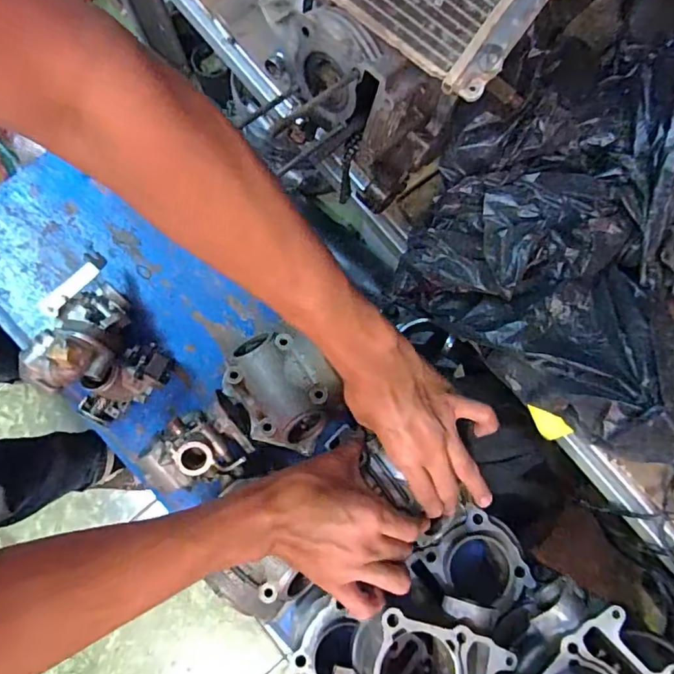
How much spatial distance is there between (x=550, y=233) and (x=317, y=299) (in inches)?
12.67

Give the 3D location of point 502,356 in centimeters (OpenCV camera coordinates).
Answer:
(18.1, 2.1, 57.1)

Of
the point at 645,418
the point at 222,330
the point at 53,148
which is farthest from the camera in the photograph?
the point at 222,330

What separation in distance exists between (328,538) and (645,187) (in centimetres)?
47.0

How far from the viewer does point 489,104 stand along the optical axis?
0.542 meters

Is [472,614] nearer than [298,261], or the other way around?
[298,261]

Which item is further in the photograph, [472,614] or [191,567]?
[472,614]

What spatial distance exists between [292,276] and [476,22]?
272 millimetres

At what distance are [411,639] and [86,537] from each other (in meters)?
0.336

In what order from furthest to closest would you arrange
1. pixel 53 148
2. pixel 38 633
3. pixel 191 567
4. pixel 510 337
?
1. pixel 510 337
2. pixel 191 567
3. pixel 38 633
4. pixel 53 148

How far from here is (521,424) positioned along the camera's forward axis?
85.9 centimetres

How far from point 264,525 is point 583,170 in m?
0.501

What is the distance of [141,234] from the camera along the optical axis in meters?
0.655

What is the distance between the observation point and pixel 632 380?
1.612 ft

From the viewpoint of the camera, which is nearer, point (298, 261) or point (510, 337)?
point (298, 261)

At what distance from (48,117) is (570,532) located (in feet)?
3.511

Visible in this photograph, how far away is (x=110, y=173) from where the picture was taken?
0.893ft

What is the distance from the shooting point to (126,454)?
1.957 feet

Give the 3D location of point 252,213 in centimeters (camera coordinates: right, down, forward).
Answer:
(-4.7, -6.9, 28.9)

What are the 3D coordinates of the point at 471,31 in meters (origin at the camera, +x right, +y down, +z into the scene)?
(0.108, -0.245, 0.419)

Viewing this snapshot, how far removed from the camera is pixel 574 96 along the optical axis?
58.9 centimetres

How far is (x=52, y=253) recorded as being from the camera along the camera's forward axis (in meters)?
0.643

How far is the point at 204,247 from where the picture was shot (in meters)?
0.311
